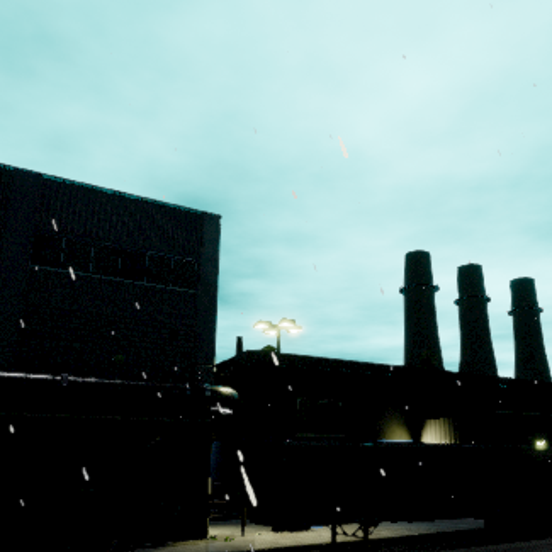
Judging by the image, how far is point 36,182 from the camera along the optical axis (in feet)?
79.1

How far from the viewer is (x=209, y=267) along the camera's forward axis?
86.7ft

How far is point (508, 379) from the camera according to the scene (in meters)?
46.7

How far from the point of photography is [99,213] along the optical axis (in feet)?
82.4

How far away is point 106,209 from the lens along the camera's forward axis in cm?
2531

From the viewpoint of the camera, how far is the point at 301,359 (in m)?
38.0

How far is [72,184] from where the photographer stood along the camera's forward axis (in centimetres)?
2500

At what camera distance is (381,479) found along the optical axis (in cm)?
1934
